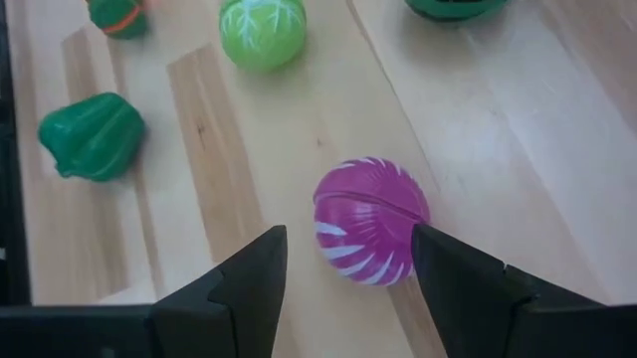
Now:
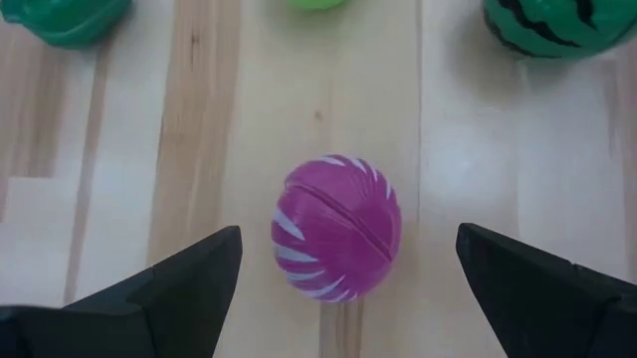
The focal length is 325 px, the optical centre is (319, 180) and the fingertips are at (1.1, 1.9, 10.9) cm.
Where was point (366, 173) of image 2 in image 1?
[375, 164]
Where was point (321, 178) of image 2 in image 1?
[341, 181]
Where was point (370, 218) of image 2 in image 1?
[394, 196]
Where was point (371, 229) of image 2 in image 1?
[399, 204]
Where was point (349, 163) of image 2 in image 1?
[358, 162]
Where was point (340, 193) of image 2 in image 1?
[361, 186]
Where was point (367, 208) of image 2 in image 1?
[387, 189]
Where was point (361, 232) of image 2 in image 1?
[392, 210]
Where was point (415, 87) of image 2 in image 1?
[387, 86]
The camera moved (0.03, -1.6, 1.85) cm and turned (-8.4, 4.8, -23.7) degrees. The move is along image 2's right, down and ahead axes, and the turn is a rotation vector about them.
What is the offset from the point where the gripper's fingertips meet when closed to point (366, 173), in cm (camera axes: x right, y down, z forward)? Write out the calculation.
Same point in image 1: (375, 164)
Lens distortion: small
Corrected for the turn = (375, 164) rotated by (8.4, -4.8, 23.7) degrees = (360, 136)
Parallax in y = 136 - 173 = -37 px
Pixels from centre = 136 - 180 = -44 px
Depth = (focal length × move down - pixels from centre × move ahead) / parallax = (325 × (-1.6) - (-44) × 1.85) / (-37) = (-520 - (-81.4)) / (-37) = -438.6 / (-37) = 11.9 cm
Right of the camera = (x - centre x) × depth / focal length = (366 - 319) × 11.9 / 325 = 1.7 cm
Down from the camera = (y - centre y) × depth / focal length = (173 - 180) × 11.9 / 325 = -0.3 cm
From the fingertips = (right, down, depth) - fingertips = (1.7, -0.3, 11.9) - (1.1, 1.9, 10.9) = (0.6, -2.2, 1.0) cm
Would the fingertips close on that exact spot? no
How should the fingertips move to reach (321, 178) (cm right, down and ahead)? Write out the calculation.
Same point in image 1: (341, 181)
Lens distortion: small
Corrected for the turn = (341, 181) rotated by (8.4, -4.8, 23.7) degrees = (322, 138)
Parallax in y = 138 - 178 = -40 px
Pixels from centre = 138 - 180 = -42 px
Depth = (focal length × move down - pixels from centre × move ahead) / parallax = (325 × (-1.6) - (-42) × 1.85) / (-40) = (-520 - (-77.7)) / (-40) = -442.3 / (-40) = 11.1 cm
Right of the camera = (x - centre x) × depth / focal length = (321 - 319) × 11.1 / 325 = 0.1 cm
Down from the camera = (y - centre y) × depth / focal length = (178 - 180) × 11.1 / 325 = -0.1 cm
From the fingertips = (right, down, depth) - fingertips = (0.1, -0.1, 11.1) - (1.1, 1.9, 10.9) = (-1.0, -2.0, 0.2) cm
Would the fingertips close on that exact spot? maybe
